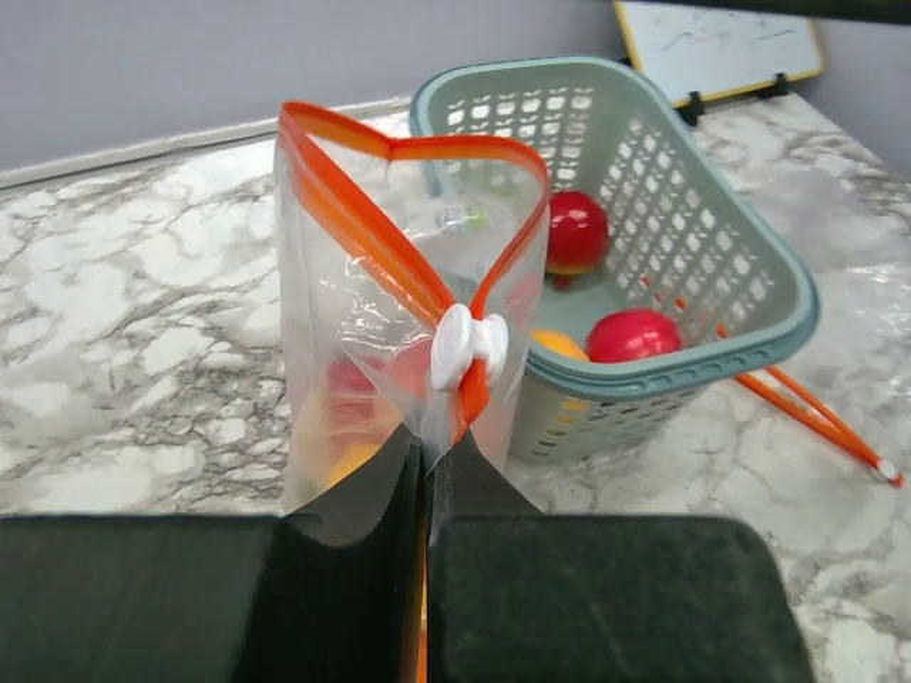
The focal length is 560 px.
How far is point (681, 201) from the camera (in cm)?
41.4
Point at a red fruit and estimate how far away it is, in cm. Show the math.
Pixel: (634, 333)
Edges: (587, 344), (675, 325)
Span in the image = √((675 − 587)² + (344 − 325)²) = 90 px
Actual span ≈ 6.5 cm
Depth = focal length × actual span ÷ span in the image = 560 × 6.5 ÷ 90 = 40.4 cm
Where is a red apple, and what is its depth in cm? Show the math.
Pixel: (577, 245)
Edges: (575, 275), (581, 192)
Span in the image = √((581 − 575)² + (275 − 192)²) = 83 px
Actual span ≈ 7.2 cm
Depth = focal length × actual span ÷ span in the image = 560 × 7.2 ÷ 83 = 48.6 cm
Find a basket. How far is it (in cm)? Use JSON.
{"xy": [693, 256], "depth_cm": 41.3}
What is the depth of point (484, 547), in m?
0.03
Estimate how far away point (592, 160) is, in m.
0.50
